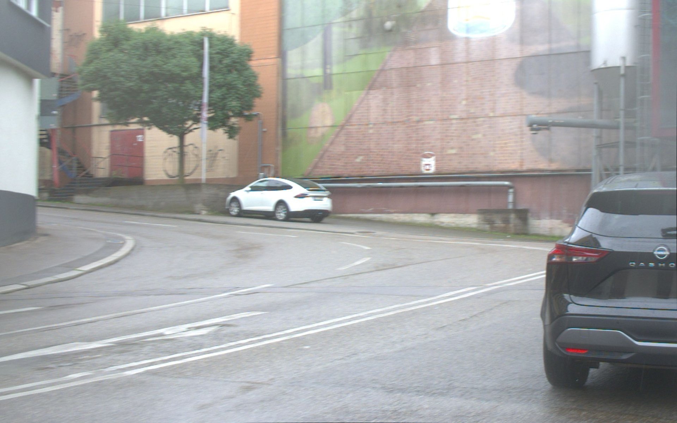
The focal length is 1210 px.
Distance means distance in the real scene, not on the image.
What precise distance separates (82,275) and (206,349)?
1045 cm

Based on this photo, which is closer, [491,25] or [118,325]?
[118,325]

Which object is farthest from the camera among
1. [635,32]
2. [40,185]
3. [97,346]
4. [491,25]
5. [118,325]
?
[491,25]

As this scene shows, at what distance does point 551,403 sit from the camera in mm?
8034

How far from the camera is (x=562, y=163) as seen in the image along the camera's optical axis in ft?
157

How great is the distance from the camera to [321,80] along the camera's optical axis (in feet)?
181

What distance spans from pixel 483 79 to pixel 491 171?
3.95 meters

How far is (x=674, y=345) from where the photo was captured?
762cm

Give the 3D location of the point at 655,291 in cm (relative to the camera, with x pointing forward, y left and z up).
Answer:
(772, -204, -53)

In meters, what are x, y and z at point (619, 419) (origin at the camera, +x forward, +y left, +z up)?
(7.73, -1.81, -1.35)

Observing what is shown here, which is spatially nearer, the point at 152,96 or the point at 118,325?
the point at 118,325

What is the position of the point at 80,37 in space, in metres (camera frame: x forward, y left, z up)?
(65.02, 13.76, 9.05)

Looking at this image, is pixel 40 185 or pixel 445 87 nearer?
pixel 40 185

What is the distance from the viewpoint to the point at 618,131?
46.4 metres

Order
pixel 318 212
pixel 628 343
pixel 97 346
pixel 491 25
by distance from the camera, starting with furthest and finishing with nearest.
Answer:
pixel 491 25 > pixel 318 212 > pixel 97 346 > pixel 628 343

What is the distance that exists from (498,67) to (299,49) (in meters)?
10.7

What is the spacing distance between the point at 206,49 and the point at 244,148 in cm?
799

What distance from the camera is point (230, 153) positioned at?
191 feet

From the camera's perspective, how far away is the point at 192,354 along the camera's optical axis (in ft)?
36.1

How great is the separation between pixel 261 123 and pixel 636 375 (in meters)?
49.9

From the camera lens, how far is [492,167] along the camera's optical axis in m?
49.5

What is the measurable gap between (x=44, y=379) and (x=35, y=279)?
11.2m

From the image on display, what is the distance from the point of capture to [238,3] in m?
58.1
